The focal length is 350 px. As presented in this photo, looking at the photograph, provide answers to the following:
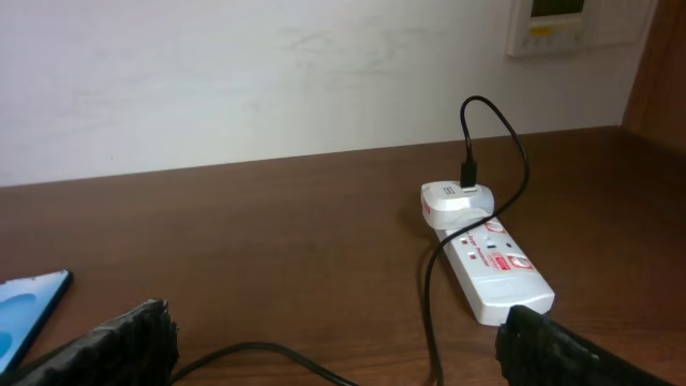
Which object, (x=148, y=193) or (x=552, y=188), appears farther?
(x=148, y=193)

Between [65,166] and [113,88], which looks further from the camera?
[65,166]

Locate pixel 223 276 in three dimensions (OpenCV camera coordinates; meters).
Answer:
(-0.123, 0.089, 0.365)

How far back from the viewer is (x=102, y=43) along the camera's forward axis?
51.7cm

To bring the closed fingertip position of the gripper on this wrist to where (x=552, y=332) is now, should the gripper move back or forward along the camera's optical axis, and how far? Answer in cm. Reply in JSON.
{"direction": "back", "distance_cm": 2.0}

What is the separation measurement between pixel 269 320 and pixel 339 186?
0.816 ft

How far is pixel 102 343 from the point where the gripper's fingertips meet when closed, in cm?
5.4

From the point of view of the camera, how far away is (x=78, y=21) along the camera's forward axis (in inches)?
19.76

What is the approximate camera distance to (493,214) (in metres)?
0.37

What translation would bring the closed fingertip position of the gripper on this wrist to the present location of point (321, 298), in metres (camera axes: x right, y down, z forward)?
(-0.018, 0.066, 0.233)

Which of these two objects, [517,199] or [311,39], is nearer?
[517,199]

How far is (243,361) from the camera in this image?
27.5 cm

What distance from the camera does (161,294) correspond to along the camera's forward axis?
1.145ft

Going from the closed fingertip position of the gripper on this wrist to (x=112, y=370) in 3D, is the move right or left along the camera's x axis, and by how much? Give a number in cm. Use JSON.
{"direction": "left", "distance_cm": 4.7}

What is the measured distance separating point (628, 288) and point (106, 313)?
1.586 feet

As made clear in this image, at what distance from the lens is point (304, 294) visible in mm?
333

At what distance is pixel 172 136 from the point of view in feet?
1.94

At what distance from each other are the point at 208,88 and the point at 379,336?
464 mm

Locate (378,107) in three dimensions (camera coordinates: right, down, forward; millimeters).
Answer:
(66, -143, 594)

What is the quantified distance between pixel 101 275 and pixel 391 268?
31.9 cm

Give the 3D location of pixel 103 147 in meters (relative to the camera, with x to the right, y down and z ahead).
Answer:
(-0.406, -0.076, 0.592)

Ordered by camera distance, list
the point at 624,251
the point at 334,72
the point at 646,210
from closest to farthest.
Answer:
the point at 624,251, the point at 646,210, the point at 334,72

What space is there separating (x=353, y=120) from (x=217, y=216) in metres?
0.28

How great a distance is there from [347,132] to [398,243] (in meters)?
0.28

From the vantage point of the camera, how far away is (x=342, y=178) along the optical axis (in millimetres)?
537

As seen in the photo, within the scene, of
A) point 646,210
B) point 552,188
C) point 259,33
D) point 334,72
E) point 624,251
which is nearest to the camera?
point 624,251

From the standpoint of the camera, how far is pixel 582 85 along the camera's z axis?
1.966 feet
